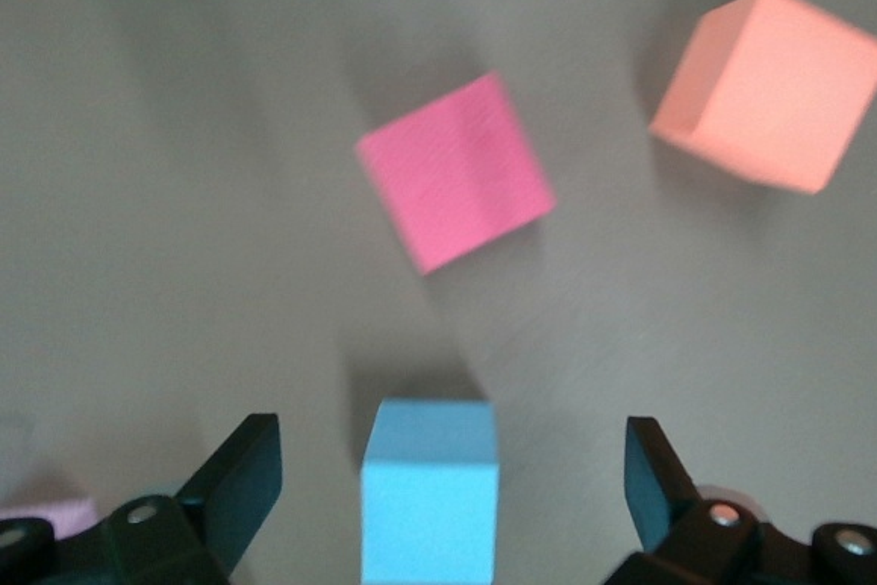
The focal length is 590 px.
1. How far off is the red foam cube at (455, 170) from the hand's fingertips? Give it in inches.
4.3
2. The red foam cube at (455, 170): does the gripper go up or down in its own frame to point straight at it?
up
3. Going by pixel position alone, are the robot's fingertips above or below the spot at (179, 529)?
above
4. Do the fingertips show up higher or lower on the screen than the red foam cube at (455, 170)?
lower
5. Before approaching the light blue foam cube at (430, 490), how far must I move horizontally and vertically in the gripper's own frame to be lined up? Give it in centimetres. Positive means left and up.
1.5, -6.0
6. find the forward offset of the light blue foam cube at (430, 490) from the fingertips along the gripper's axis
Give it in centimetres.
8.5
